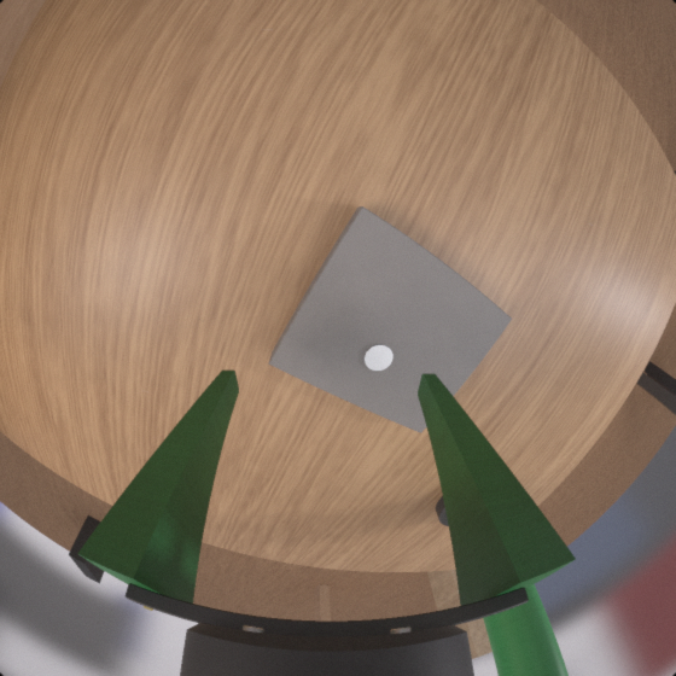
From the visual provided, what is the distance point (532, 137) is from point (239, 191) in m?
0.231

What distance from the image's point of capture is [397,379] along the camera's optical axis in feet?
0.706

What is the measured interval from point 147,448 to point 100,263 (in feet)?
0.645

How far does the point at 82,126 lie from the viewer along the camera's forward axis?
0.130 metres

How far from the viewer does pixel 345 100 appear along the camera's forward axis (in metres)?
0.152

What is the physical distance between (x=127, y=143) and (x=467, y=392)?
1.165ft

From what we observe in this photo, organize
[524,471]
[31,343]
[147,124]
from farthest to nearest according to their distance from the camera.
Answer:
[524,471], [31,343], [147,124]

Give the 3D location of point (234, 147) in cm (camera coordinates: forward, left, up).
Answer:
(16.1, 6.9, 12.7)

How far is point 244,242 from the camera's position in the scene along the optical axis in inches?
7.39

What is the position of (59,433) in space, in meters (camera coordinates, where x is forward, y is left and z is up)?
(0.250, 0.364, -0.126)

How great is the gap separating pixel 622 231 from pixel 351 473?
1.287ft

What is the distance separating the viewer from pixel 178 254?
7.33 inches

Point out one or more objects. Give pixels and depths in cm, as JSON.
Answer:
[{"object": "box", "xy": [391, 313], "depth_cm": 19.4}, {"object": "coin", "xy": [378, 357], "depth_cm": 20.4}]

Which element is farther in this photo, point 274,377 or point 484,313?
point 274,377

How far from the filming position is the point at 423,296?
0.625 ft

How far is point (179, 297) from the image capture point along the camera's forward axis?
0.653ft

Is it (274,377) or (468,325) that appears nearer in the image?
(468,325)

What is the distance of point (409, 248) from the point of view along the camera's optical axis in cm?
17.7
